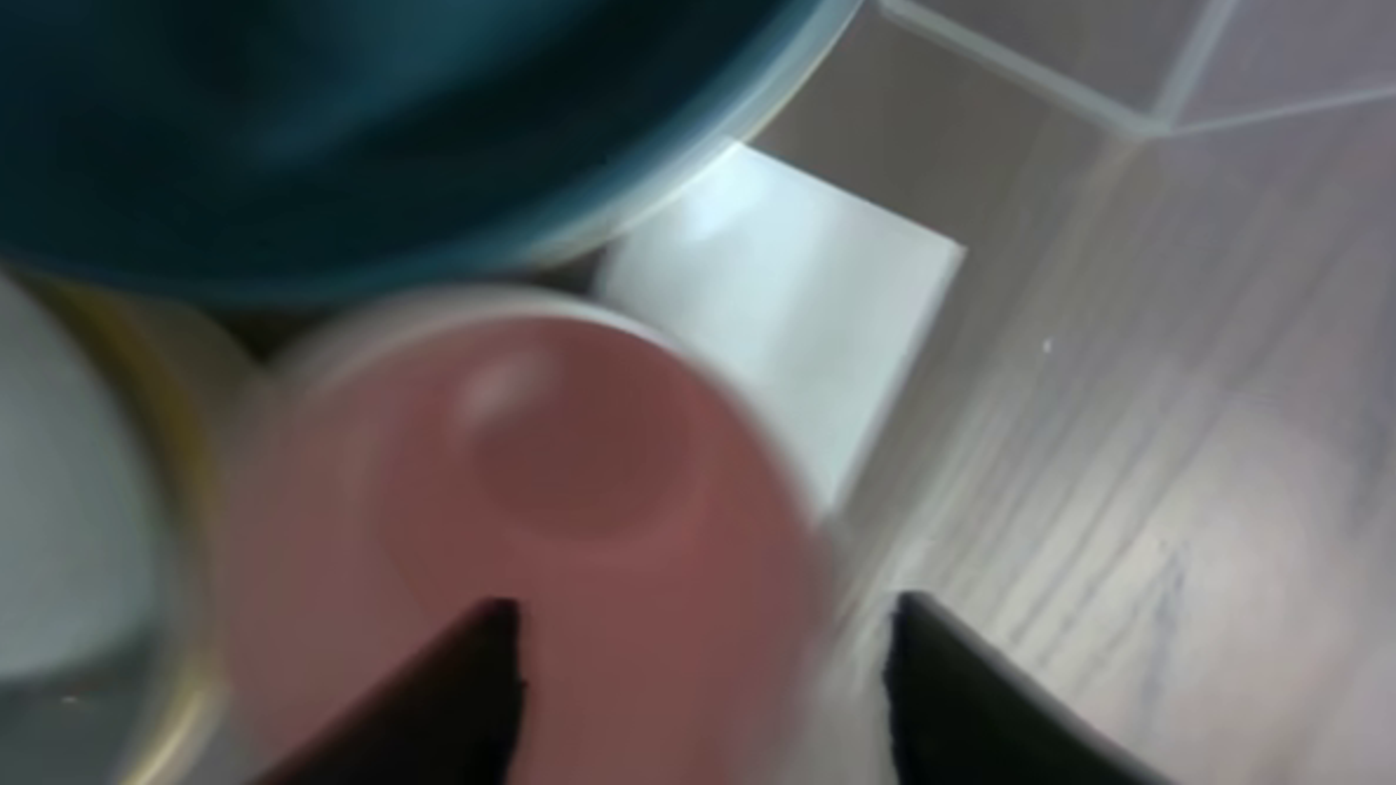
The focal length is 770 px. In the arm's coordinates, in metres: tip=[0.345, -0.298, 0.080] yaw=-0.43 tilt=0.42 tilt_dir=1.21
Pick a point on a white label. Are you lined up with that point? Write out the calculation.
White label: pixel (788, 292)
Going straight down, the gripper lands at: (692, 504)
Gap right in the image ~ 0.021 m
Gap up in the image ~ 0.047 m
Image right, in the arm's axes = (cos(yaw), sin(yaw)) = (cos(-0.43), sin(-0.43)) = (0.909, -0.417)
Image up, in the arm's axes = (-sin(yaw), cos(yaw)) = (0.417, 0.909)
Move = gap right * image right + gap up * image up = 0.021 * (0.909, -0.417) + 0.047 * (0.417, 0.909) = (0.039, 0.034) m
Target = tip + move = (0.345, -0.298) + (0.039, 0.034) = (0.384, -0.264) m
Distance to move = sqrt(0.039**2 + 0.034**2) = 0.052 m
Lined up (within 0.02 m)? 0.052 >= 0.02, so no
